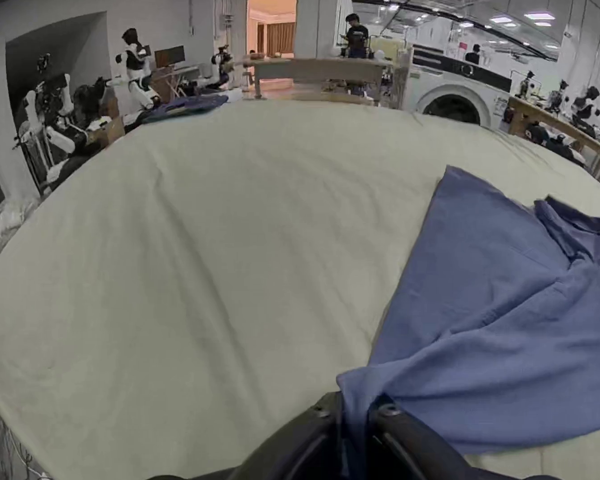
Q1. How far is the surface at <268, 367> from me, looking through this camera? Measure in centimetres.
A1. 16.7 cm.

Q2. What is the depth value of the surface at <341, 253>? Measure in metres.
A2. 0.249 m.

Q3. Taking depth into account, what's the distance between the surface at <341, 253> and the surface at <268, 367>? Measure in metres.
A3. 0.130 m.

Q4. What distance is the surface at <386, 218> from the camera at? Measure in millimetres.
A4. 292 mm.

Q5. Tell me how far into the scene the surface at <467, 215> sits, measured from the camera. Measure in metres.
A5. 0.278 m.

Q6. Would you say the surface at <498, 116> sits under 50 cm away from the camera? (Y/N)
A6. N.

